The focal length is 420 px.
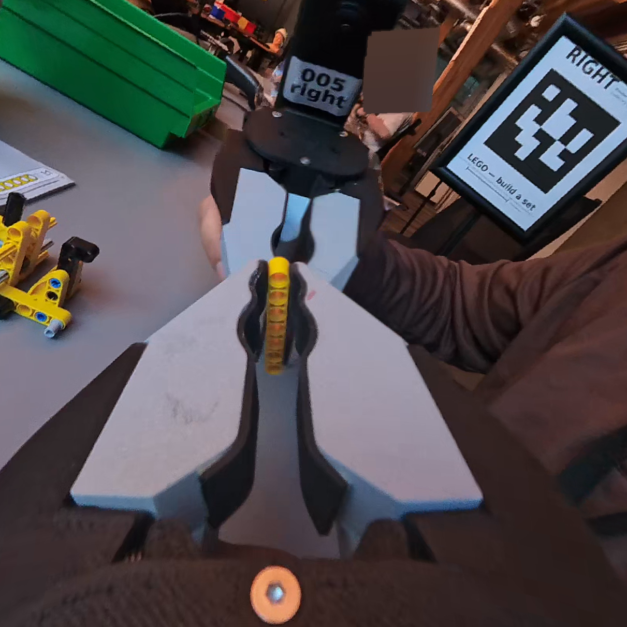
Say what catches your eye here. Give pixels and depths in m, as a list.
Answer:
- yellow assembly (12, 275): 0.190 m
- yellow beam (277, 316): 0.138 m

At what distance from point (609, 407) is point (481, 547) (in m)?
0.258

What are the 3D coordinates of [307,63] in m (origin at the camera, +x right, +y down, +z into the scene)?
(-0.004, -0.130, 0.214)

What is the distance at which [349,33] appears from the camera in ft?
0.639

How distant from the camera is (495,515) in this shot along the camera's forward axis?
0.065 m

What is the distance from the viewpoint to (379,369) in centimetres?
9.0

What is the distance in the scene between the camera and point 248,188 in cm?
20.1

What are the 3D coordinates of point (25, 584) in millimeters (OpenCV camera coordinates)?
(-38, 35, 52)

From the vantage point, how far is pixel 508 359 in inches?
14.69

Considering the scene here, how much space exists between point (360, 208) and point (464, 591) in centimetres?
18.9

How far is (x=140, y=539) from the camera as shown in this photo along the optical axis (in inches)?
2.33

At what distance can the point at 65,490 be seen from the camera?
0.063 meters

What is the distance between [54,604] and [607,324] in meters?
0.345

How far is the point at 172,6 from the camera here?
11.295 ft
